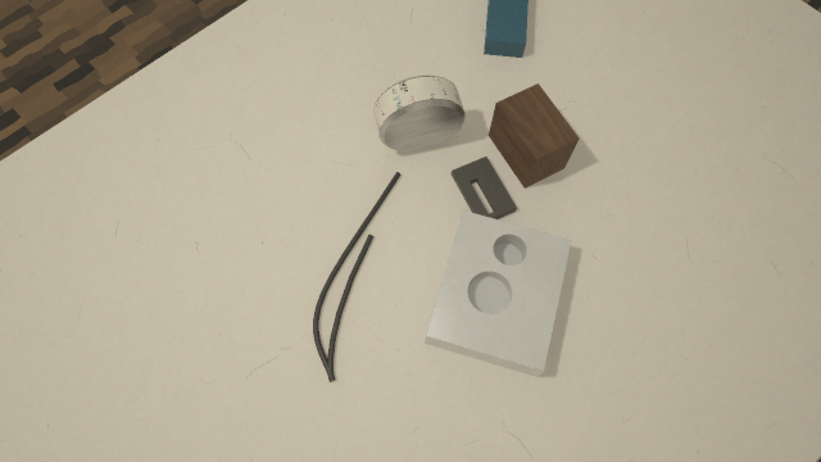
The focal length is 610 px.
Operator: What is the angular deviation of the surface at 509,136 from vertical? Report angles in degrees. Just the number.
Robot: 1
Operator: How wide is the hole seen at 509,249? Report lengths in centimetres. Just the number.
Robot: 3.1
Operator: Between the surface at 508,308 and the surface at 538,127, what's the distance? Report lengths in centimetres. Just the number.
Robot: 17.2
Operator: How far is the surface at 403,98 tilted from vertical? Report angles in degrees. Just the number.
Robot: 67
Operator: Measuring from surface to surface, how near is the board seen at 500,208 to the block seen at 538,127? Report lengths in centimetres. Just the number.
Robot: 1.8
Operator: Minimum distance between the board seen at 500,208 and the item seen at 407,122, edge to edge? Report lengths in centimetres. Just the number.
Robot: 3.0
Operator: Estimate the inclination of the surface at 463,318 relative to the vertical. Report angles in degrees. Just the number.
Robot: 90
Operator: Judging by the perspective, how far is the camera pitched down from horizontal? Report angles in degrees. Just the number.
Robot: 67
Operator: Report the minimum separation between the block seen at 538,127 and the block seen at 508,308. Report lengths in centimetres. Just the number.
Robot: 5.5
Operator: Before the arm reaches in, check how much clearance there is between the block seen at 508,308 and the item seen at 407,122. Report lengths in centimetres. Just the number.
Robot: 8.4
